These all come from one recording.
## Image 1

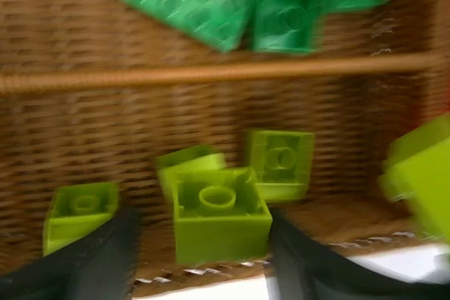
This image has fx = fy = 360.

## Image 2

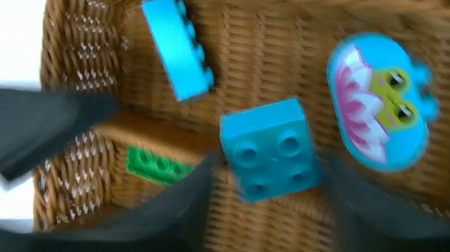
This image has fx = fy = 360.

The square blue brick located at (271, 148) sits 14.2 centimetres from the camera.
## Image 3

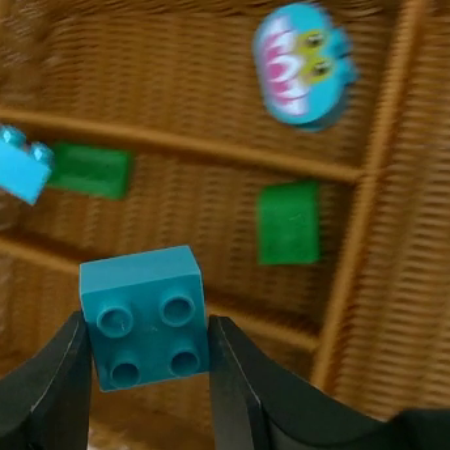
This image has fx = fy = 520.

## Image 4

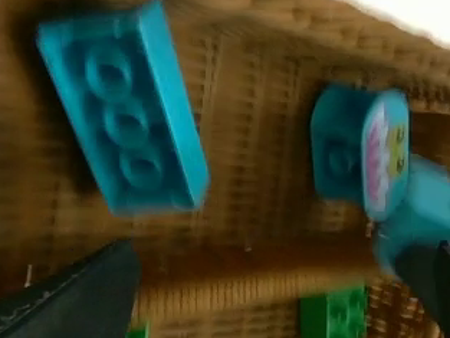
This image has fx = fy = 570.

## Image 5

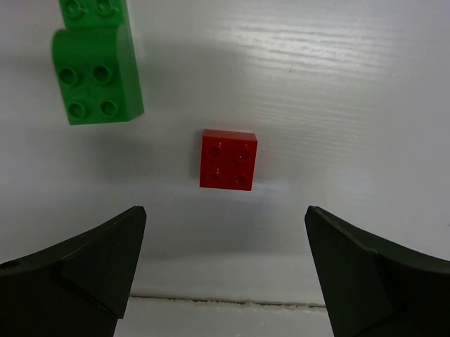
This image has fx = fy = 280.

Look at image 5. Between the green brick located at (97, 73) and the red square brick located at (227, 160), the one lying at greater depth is the red square brick.
